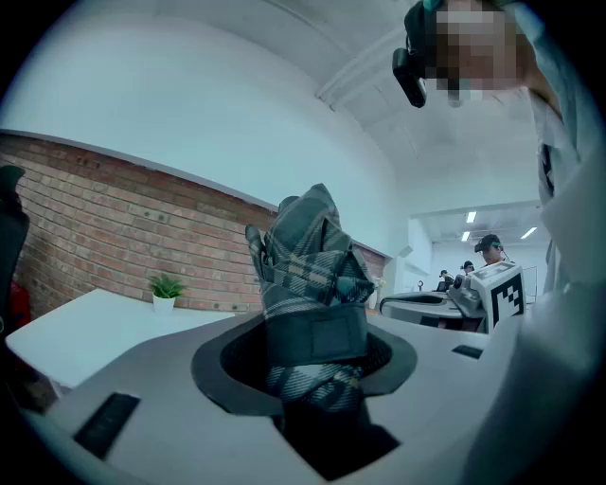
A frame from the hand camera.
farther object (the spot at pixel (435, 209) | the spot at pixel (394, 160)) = the spot at pixel (394, 160)
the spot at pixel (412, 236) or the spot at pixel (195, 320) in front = the spot at pixel (195, 320)
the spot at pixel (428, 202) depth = 1.90m
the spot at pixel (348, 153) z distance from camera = 1.44m
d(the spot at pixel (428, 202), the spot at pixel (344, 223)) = 1.88m
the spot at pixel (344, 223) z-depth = 1.30m
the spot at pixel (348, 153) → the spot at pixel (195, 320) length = 1.96m
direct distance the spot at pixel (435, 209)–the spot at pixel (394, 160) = 1.20m
